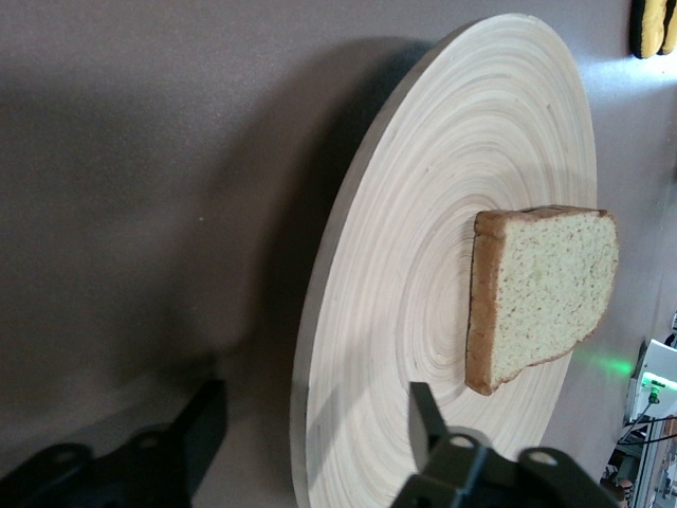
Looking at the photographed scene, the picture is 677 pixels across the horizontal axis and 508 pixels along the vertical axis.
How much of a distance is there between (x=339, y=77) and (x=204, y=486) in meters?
0.177

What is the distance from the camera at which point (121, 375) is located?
0.132 meters

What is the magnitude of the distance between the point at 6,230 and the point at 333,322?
3.76 inches

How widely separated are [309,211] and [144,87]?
0.077 metres

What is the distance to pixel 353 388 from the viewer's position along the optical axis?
6.90 inches

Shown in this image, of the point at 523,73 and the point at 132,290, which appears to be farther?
the point at 523,73

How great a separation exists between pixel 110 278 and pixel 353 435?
0.118 meters

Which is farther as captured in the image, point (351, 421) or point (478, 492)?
point (351, 421)

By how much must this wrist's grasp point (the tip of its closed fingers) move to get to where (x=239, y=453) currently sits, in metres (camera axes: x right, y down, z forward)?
(-0.033, 0.020, 0.008)

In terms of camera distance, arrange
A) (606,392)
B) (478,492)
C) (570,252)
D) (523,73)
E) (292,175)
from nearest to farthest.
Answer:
(478,492) < (292,175) < (523,73) < (570,252) < (606,392)

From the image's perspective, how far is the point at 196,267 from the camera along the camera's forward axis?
14.4 centimetres

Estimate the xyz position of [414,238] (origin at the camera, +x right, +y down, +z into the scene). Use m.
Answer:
(0.036, -0.010, 0.202)

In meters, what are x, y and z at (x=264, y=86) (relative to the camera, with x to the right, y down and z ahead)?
(-0.028, -0.063, 0.150)

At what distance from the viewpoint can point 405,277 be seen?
0.673ft

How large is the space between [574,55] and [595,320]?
232mm

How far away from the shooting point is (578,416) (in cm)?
64.1

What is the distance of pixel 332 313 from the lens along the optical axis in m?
0.137

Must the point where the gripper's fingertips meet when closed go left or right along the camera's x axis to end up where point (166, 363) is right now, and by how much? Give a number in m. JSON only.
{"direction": "left", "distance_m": 0.051}

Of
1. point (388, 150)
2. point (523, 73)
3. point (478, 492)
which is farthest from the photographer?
point (523, 73)

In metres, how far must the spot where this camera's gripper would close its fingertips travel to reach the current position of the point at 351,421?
0.022

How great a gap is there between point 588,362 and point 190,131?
683 mm

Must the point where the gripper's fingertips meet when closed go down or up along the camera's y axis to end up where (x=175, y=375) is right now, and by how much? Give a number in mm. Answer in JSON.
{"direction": "up", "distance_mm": 21}

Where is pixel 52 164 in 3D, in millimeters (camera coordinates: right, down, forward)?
(-78, -25, 109)

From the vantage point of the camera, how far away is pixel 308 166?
0.171m

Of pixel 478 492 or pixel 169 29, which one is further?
pixel 169 29

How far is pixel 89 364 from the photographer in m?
0.125

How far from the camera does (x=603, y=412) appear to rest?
0.800 m
